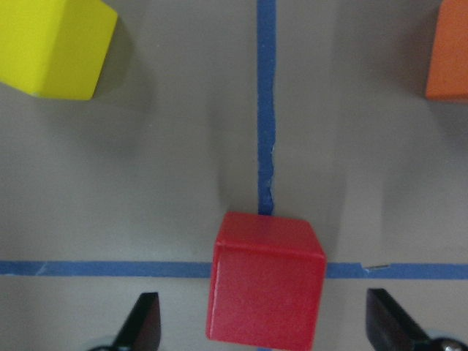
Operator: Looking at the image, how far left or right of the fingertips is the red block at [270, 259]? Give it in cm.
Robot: Right: 0.4 cm
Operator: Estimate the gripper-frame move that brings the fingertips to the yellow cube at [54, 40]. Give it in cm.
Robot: Left: 8.5 cm / up: 11.4 cm / back: 1.0 cm
